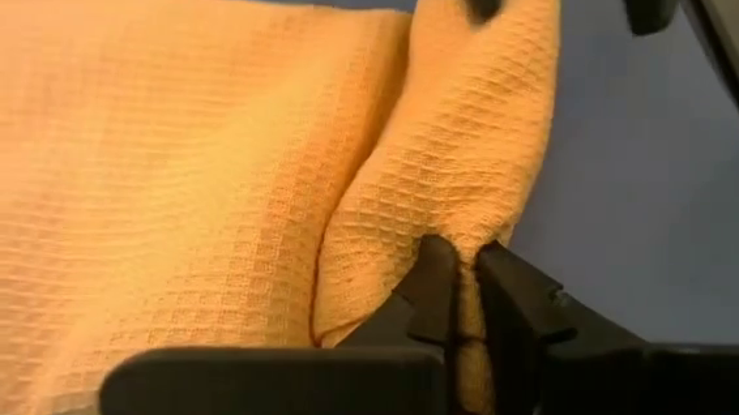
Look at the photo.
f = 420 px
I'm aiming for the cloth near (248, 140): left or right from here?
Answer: Left.
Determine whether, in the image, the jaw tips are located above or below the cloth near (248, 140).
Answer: Below.
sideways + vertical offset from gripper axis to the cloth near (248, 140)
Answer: Left by 0.056 metres, up by 0.030 metres.
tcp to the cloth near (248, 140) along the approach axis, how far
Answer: 0.013 metres.
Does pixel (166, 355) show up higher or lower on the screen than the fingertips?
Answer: Lower.
